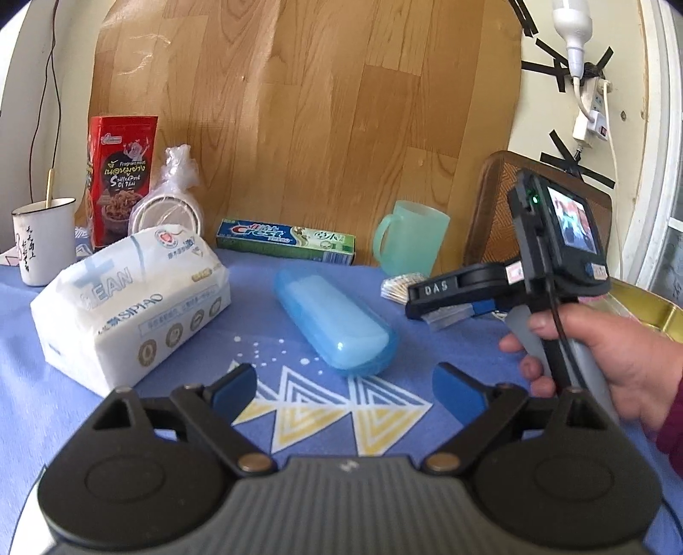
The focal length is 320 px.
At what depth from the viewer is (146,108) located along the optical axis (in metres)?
0.391

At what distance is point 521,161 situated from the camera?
0.459 m

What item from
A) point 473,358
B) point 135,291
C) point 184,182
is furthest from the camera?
point 184,182

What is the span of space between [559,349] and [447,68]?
0.456 metres

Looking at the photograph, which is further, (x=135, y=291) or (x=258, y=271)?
(x=258, y=271)

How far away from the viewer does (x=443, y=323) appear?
307mm

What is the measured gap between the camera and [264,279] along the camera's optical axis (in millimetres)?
352

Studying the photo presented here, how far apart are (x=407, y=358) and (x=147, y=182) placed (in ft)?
1.309

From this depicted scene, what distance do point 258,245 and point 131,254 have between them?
258 millimetres

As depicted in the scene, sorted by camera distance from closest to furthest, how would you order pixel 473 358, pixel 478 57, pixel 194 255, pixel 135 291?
pixel 135 291
pixel 194 255
pixel 473 358
pixel 478 57

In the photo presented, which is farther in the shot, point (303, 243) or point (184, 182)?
point (303, 243)

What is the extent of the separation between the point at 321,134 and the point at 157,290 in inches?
14.46

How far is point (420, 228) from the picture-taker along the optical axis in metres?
0.407

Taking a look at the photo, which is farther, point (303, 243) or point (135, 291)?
point (303, 243)

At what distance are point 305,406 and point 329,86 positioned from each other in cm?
44.8

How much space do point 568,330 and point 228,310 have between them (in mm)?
269

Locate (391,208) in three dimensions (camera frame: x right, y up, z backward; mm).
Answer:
(70, 134, -503)

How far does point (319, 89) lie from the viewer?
41.5 centimetres

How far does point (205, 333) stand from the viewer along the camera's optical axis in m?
0.231

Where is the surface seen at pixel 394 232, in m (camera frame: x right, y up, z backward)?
(0.062, 0.080, -0.420)

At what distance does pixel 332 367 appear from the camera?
205mm

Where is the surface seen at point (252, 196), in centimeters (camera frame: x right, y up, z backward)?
(-15.4, 15.3, -48.0)

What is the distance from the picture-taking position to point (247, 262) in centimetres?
38.9
